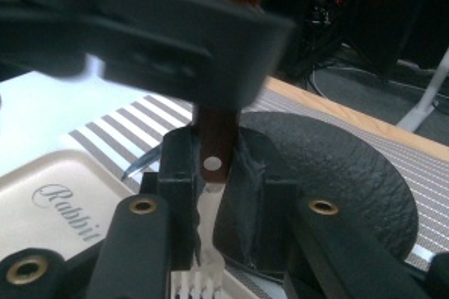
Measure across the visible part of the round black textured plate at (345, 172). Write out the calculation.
Actual size ≈ 18.1 cm
Opposite edges: (256, 113), (417, 224)
Apparent size = √((417 - 256)² + (224 - 113)²) = 196 px
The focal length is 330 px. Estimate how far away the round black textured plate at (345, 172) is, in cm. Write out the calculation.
Depth = focal length × actual size / apparent size = 330 × 18.1 / 196 = 30.5 cm
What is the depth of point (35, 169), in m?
0.331
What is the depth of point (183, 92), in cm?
6.9
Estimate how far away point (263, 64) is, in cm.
7.0
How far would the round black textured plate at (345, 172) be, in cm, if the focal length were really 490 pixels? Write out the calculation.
Depth = focal length × actual size / apparent size = 490 × 18.1 / 196 = 45.2 cm
